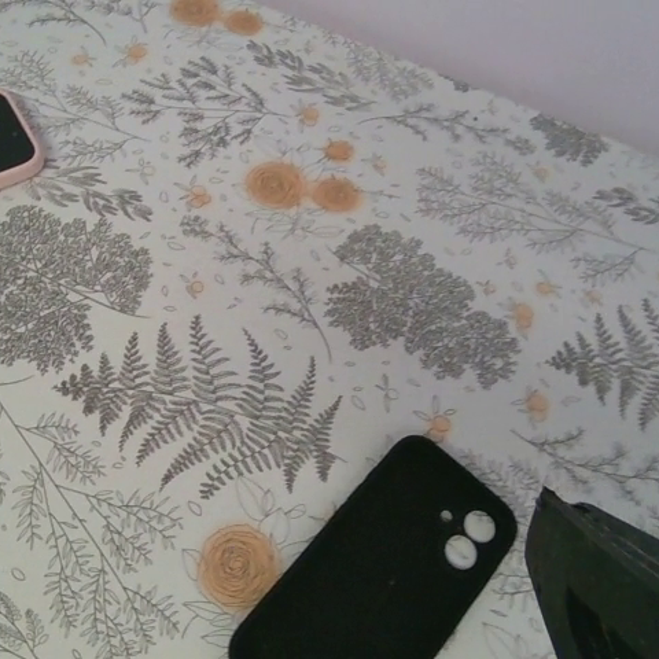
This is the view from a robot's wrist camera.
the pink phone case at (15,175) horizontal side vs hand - left
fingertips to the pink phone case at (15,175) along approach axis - 30 centimeters
